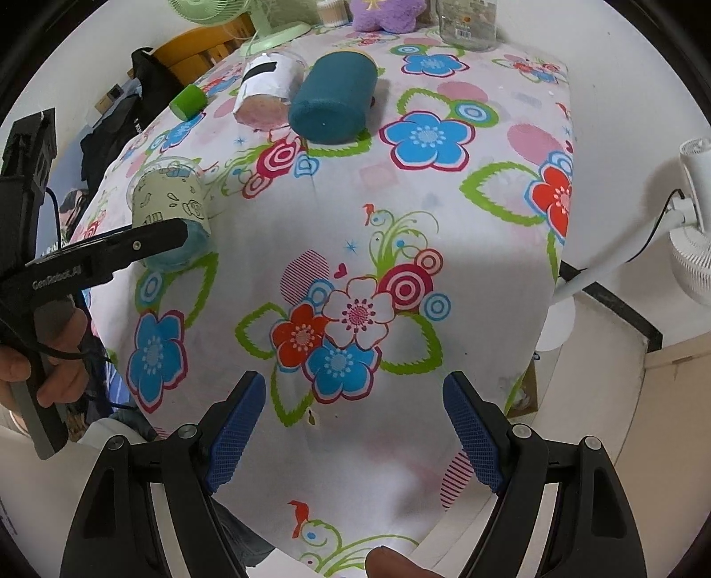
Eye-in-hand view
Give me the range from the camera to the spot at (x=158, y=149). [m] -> around 0.301 m
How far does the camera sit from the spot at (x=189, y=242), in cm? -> around 18.1 cm
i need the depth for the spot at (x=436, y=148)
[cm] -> around 18.7 cm
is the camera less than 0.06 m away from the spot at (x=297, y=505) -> no
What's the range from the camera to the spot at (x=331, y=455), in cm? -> around 13.9 cm
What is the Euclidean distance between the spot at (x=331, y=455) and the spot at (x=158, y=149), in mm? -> around 474 mm
